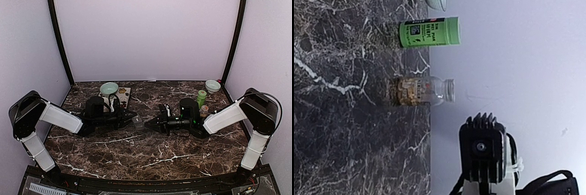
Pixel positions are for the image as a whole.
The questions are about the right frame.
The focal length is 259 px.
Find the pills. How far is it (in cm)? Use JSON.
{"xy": [405, 91], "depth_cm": 43.5}
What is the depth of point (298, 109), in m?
0.206
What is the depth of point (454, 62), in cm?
74.3
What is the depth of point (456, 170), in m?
0.744
